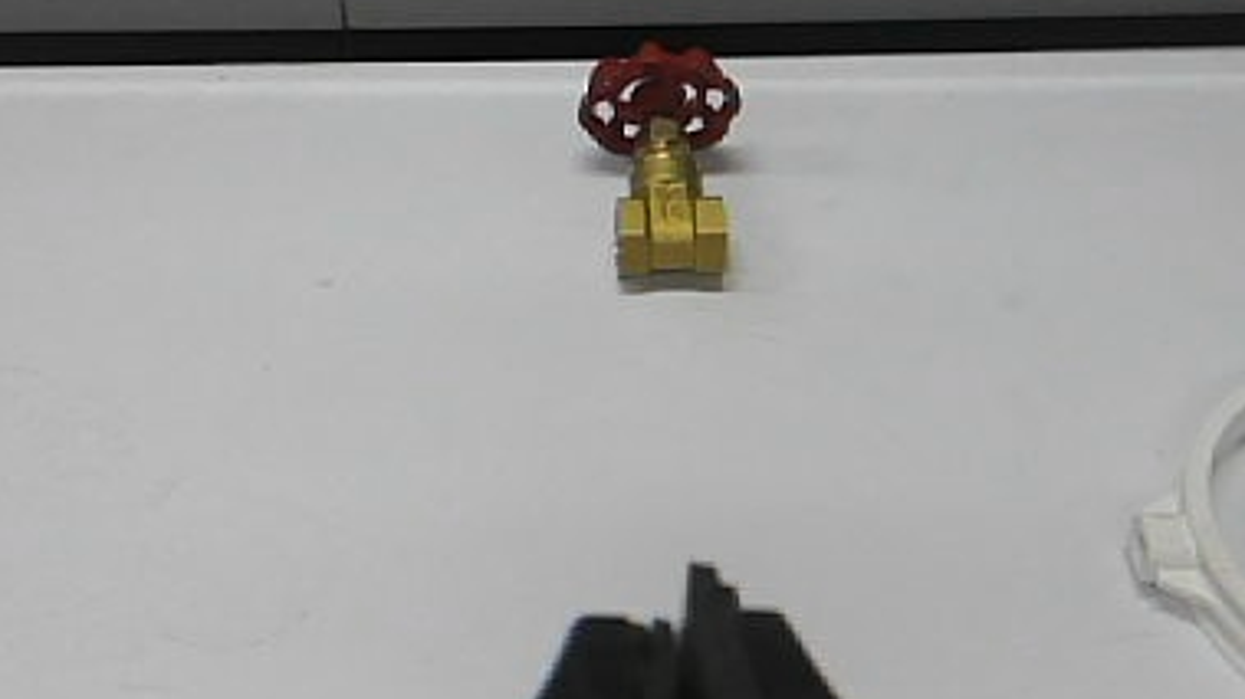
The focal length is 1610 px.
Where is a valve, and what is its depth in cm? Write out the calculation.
Pixel: (658, 103)
Endpoints: (658, 47), (658, 270)
Apparent size = 270 - 47 = 223 px
True size ≈ 7.2 cm
Depth = focal length · true size / apparent size = 1610 · 7.2 / 223 = 52.0 cm
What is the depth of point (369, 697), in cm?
39.0
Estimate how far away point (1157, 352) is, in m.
0.48
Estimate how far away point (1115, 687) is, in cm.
39.9
